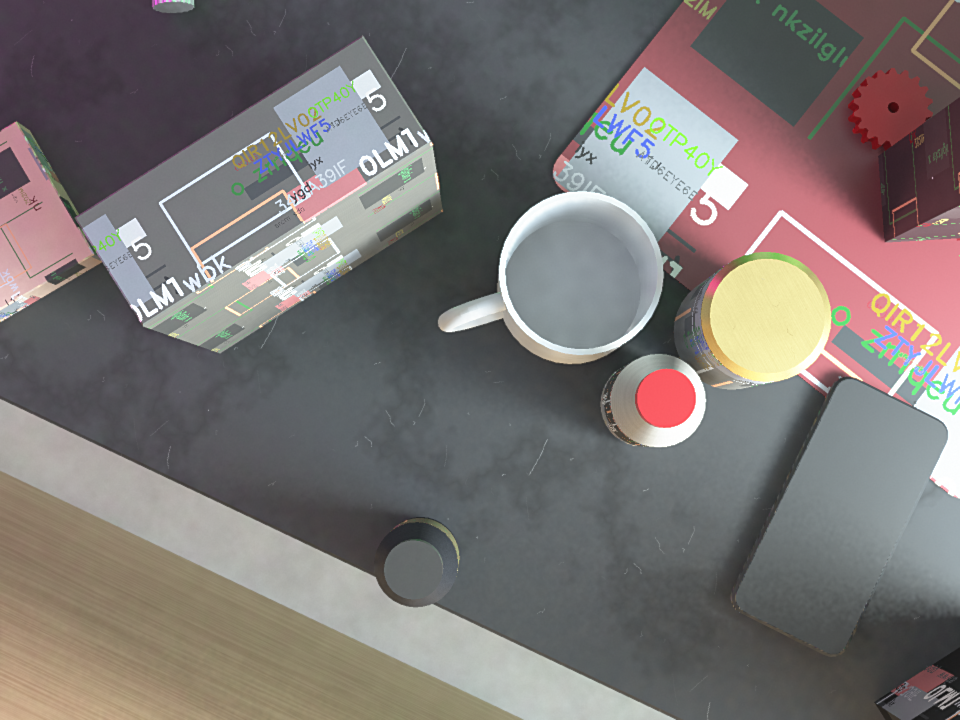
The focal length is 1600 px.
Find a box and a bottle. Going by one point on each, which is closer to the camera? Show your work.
Box: pixel (269, 204), depth ~ 71.8 cm
Bottle: pixel (417, 562), depth ~ 81.8 cm
Depths: 71.8 < 81.8
Closer to the camera: box
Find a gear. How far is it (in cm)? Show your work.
Position in the image: (883, 98)
Opposite edges: (853, 130), (918, 83)
Apparent size = sqrt((918 - 853)**2 + (130 - 83)**2) = 80 px
Physical size ~ 4.7 cm
Distance from the camera = focal length * physical size / apparent size = 1600 * 4.7 / 80 = 94.0 cm
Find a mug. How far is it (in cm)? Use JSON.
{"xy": [572, 279], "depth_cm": 92.6}
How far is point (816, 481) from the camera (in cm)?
91.5
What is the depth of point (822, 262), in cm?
93.0
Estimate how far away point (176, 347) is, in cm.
92.9
